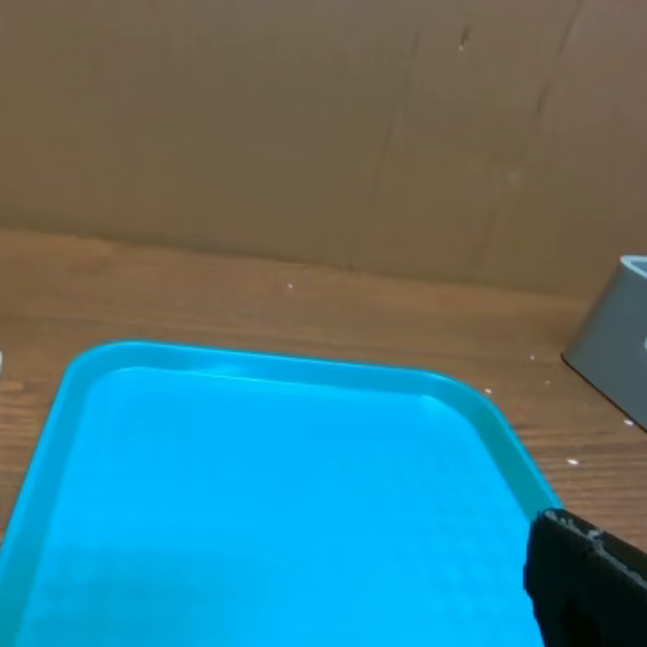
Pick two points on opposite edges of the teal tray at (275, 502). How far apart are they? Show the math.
Actual size ≈ 30.3 cm
Edges: (20, 494), (552, 494)
Size in the image = 552 − 20 = 532 px
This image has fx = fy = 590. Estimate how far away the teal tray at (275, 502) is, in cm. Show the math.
Distance = focal length × actual size ÷ size in the image = 590 × 30.3 ÷ 532 = 33.6 cm
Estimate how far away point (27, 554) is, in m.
0.265
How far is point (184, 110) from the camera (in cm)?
54.5
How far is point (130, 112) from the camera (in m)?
0.542
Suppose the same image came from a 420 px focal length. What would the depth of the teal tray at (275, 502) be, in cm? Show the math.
Distance = focal length × actual size ÷ size in the image = 420 × 30.3 ÷ 532 = 23.9 cm
